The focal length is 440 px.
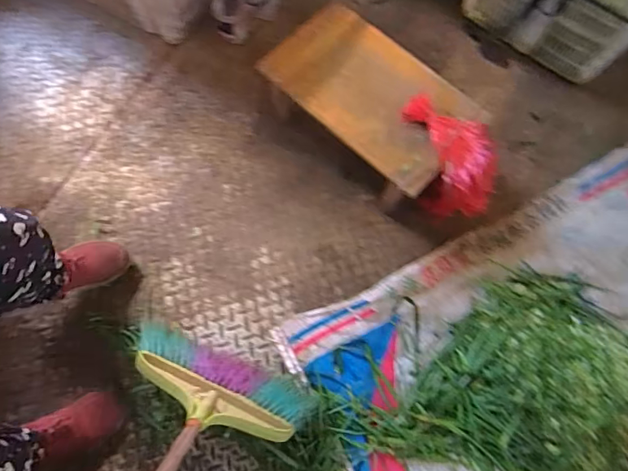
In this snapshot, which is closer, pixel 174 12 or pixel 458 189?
pixel 458 189

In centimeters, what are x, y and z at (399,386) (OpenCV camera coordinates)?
(18.3, 32.3, 93.7)

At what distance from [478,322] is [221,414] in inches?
22.69

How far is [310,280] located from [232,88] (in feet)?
1.79

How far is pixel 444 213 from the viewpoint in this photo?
41.66 inches

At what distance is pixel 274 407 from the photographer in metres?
0.81

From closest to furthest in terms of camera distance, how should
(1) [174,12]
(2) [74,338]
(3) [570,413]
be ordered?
(3) [570,413] < (2) [74,338] < (1) [174,12]

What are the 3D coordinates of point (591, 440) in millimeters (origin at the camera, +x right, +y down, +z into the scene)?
(552, 408, 871)

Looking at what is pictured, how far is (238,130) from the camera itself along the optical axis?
1.11m

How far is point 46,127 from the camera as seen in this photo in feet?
3.58

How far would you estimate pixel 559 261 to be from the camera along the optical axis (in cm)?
101.7

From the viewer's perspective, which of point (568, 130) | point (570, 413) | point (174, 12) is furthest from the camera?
point (568, 130)

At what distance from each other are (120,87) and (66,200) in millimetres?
328

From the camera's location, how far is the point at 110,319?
972 mm

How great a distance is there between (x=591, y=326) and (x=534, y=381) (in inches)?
7.81

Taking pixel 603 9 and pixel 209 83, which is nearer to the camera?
pixel 603 9

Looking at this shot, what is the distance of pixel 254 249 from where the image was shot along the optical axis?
1025 millimetres

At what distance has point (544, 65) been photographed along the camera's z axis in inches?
45.45

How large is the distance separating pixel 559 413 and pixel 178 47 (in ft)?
4.06

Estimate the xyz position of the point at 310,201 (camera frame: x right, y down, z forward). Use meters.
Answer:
(-0.008, -0.084, 1.074)

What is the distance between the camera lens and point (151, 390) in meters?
0.94

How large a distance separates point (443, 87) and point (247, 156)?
0.48m

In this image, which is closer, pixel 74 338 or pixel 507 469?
pixel 507 469
